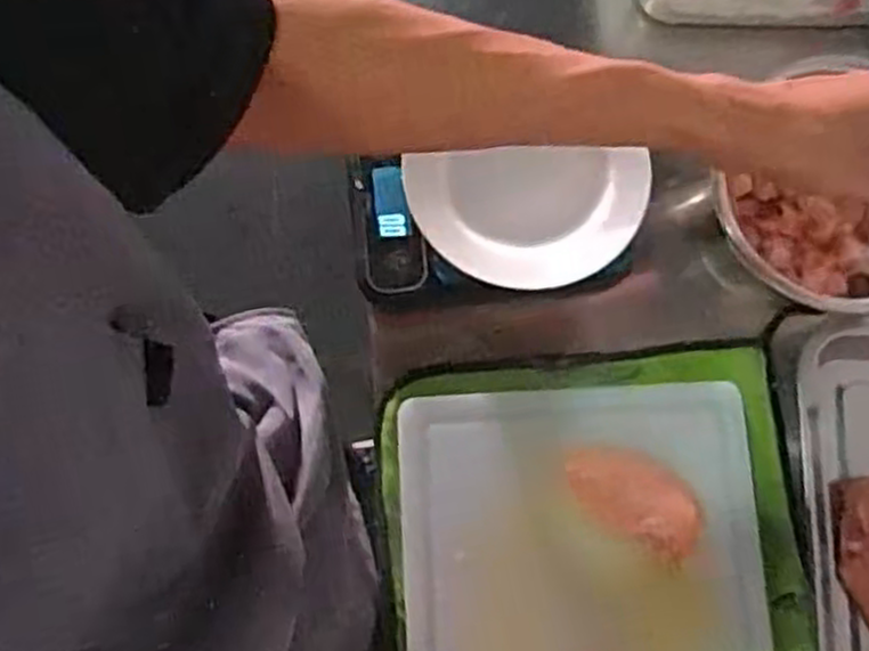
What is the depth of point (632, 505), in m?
0.574
